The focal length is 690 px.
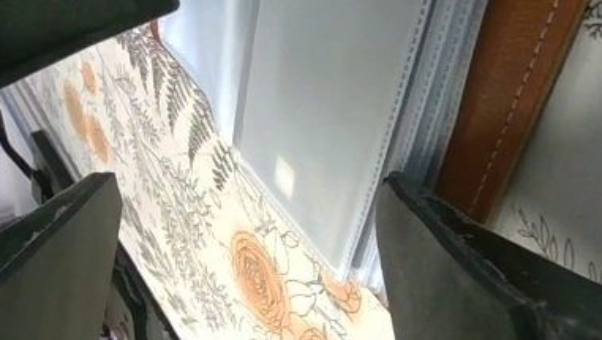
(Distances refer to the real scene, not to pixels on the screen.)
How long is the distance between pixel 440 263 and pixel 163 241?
25.6 cm

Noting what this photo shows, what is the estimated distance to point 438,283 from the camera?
0.101 meters

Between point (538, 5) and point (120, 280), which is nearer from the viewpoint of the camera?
point (538, 5)

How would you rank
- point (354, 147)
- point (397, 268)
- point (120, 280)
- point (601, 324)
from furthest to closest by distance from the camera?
1. point (120, 280)
2. point (354, 147)
3. point (397, 268)
4. point (601, 324)

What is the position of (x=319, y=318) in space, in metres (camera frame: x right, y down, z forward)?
(0.005, 0.047, 0.224)

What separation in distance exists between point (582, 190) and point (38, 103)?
0.453 metres

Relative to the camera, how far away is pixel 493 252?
9.8 centimetres

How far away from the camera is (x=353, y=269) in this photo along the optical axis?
17.4 cm

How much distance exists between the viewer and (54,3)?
179mm

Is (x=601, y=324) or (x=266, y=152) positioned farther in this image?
(x=266, y=152)

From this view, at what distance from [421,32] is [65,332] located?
0.263 ft

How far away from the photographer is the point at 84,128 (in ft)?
1.347

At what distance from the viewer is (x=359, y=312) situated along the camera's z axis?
0.666 feet

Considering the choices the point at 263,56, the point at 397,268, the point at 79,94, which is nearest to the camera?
the point at 397,268

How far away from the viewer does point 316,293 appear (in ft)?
0.723

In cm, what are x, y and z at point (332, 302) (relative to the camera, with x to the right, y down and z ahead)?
(0.9, 4.0, 21.4)

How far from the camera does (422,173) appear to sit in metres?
0.145

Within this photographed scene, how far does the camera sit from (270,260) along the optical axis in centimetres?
24.1

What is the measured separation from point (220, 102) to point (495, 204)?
3.81 inches

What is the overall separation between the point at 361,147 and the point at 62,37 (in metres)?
0.091

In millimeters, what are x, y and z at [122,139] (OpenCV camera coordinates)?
(-93, -16, 347)

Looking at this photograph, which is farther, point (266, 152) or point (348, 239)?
point (266, 152)

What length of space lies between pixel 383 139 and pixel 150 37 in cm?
15.4
